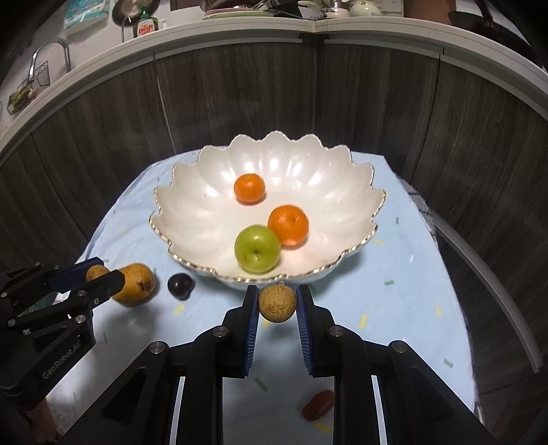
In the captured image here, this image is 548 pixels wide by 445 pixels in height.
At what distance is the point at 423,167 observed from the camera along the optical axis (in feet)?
1.129

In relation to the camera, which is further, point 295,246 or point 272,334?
point 295,246

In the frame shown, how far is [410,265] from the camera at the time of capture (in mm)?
221

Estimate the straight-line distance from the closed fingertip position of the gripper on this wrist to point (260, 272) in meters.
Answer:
0.081

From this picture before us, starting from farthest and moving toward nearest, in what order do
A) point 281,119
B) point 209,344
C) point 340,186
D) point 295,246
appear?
1. point 281,119
2. point 340,186
3. point 295,246
4. point 209,344

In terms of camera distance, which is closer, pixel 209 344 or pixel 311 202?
pixel 209 344

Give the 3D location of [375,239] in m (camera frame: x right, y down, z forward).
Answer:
(0.127, 0.006, 0.254)

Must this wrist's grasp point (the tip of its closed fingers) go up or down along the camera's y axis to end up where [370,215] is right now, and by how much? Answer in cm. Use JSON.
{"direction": "up", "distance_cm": 5.7}

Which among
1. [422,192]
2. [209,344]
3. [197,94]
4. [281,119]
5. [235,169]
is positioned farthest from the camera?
[281,119]

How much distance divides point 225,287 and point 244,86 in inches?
19.85

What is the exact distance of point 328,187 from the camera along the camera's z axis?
0.304m

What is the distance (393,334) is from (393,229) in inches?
5.88

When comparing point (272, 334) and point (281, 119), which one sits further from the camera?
point (281, 119)

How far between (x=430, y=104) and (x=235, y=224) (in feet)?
1.361

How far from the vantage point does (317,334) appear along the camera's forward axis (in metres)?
0.075

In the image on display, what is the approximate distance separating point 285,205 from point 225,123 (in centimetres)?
40.7

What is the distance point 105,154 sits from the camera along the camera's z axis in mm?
377

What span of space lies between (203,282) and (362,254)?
0.190 m

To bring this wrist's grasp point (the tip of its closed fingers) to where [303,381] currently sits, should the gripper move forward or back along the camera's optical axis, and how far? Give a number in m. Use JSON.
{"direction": "forward", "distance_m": 0.021}

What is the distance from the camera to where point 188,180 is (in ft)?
0.952

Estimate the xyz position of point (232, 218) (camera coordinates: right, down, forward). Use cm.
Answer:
(-6.2, -2.3, 28.4)

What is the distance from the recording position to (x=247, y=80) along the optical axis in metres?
0.439

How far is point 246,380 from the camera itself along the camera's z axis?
0.499 feet

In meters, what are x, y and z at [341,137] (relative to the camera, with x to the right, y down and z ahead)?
(0.185, -0.282, 0.540)

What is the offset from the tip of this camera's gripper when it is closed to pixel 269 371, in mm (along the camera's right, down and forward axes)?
(-8, 84, 28)

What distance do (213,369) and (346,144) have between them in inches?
23.95

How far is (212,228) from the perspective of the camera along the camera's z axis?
0.891 ft
